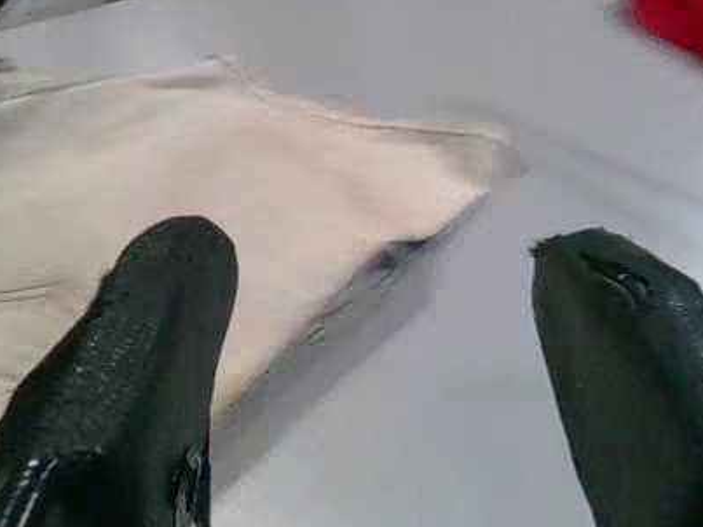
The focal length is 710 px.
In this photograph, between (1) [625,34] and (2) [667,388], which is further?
(1) [625,34]

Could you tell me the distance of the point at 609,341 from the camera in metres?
0.078

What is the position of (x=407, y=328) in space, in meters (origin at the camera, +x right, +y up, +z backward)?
(0.021, -0.024, -0.266)

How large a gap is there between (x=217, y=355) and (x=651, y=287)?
0.179ft

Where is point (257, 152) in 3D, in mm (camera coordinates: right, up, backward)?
(-48, 57, -353)

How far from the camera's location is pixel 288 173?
0.337 metres

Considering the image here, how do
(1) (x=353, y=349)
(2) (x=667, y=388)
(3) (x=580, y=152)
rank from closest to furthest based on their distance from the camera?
1. (2) (x=667, y=388)
2. (1) (x=353, y=349)
3. (3) (x=580, y=152)

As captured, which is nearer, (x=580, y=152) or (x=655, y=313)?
(x=655, y=313)

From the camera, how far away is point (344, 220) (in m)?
0.301

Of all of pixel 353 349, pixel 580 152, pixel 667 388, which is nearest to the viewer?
pixel 667 388

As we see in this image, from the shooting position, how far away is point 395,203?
31.7 centimetres

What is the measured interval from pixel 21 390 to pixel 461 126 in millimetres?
346

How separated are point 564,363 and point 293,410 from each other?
0.520ft

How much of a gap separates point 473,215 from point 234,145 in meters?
0.128

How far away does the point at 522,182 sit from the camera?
0.341 metres

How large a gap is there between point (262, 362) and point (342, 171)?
0.432 ft

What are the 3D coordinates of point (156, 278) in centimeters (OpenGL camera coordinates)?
(-2.2, -0.2, -8.0)

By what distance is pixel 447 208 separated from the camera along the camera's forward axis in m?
0.321

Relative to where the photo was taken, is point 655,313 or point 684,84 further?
point 684,84

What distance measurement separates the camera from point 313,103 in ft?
1.359

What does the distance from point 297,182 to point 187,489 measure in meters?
0.259

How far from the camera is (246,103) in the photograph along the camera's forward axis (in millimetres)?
398

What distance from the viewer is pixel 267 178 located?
1.088ft
